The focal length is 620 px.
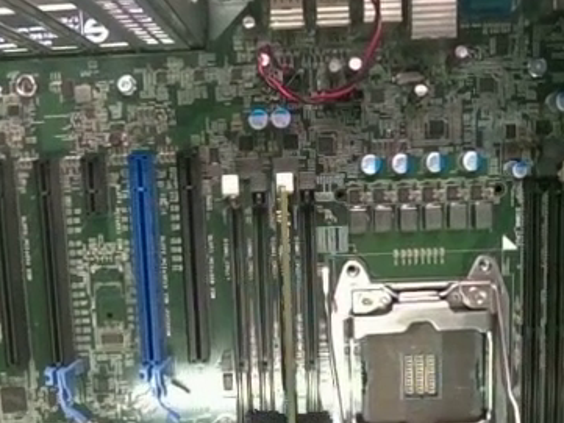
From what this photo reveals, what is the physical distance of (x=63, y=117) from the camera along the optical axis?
264 mm

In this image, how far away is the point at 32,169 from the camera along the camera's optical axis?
0.265m

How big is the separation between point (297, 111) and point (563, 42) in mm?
113

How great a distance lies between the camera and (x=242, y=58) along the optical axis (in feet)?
0.858

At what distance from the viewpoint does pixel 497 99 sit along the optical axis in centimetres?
26.1

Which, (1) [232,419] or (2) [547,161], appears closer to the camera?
(2) [547,161]

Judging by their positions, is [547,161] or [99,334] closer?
[547,161]

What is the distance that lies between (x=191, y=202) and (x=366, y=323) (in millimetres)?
90

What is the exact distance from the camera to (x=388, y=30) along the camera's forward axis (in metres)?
0.246

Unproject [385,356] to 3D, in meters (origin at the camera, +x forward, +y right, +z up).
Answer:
(0.266, 0.045, -0.063)

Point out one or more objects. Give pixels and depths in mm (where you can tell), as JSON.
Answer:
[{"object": "motherboard", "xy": [103, 314], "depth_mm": 270}, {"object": "ram", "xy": [285, 314]}]

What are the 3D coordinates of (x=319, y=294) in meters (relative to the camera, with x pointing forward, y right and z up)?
(0.267, 0.016, -0.036)

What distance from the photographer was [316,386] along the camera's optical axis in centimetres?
26.8

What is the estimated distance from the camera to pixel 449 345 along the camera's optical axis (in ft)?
0.872

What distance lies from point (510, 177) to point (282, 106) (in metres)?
0.101

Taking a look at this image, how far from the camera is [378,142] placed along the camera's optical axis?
0.863ft

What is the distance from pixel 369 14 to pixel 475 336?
5.55 inches
